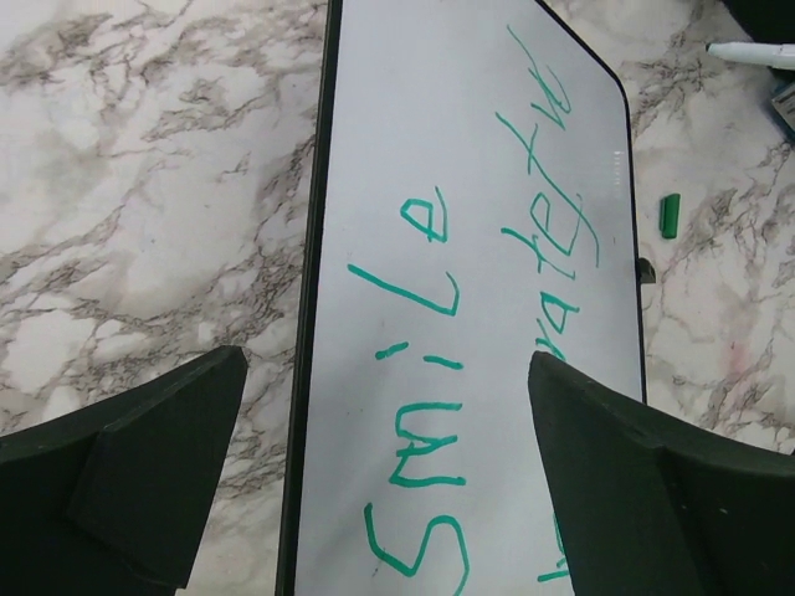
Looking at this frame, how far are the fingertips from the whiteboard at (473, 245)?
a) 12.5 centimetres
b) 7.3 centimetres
a
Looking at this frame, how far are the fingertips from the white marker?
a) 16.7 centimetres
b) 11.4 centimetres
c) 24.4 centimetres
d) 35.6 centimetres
c
